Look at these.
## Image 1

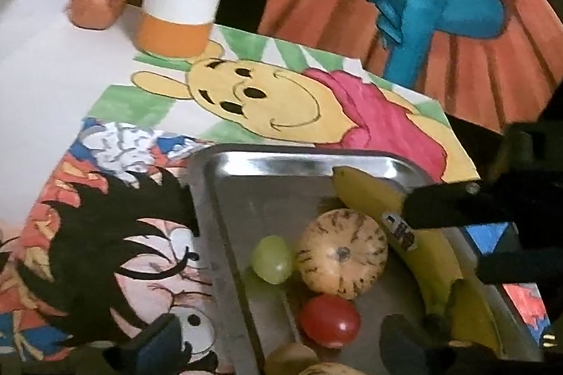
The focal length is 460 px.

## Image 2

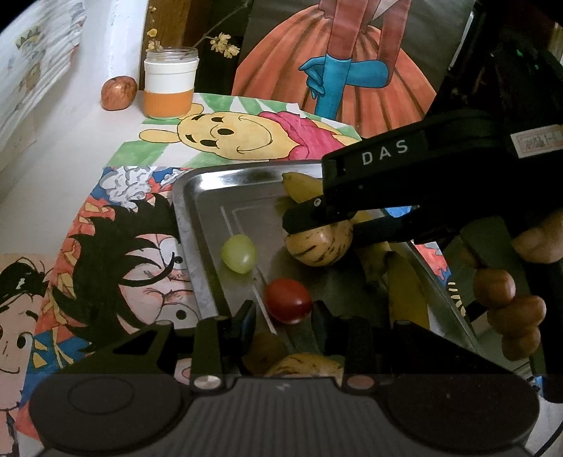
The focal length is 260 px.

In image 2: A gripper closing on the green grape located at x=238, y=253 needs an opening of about 26 mm.
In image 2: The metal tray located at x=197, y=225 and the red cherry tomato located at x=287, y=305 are 101 mm apart.
